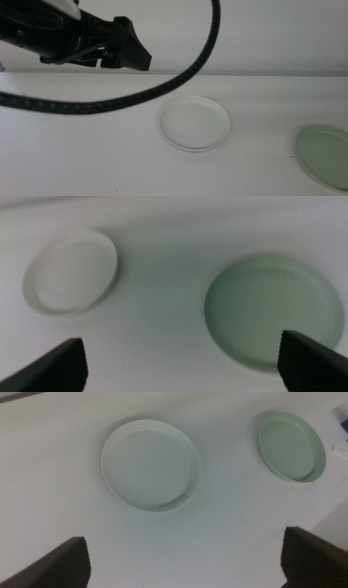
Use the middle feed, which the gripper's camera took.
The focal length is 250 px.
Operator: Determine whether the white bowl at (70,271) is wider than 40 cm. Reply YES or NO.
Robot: NO
